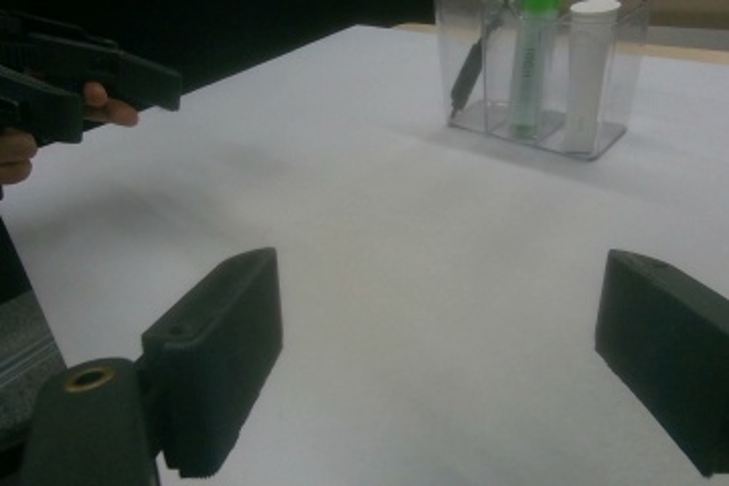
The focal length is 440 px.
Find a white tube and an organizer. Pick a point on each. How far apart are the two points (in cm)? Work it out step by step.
White tube: at (588, 94), depth ≈ 26.7 cm
Organizer: at (539, 55), depth ≈ 27.3 cm
Difference in the image plane ≈ 3.8 cm
Depth difference = 27.3 - 26.7 = 0.6 cm
Total distance = √(difference in the image plane² + depth difference²) = √(3.8² + 0.6²) = 3.8 cm
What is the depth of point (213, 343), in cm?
6.8
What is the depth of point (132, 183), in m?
0.37
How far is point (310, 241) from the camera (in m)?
0.27
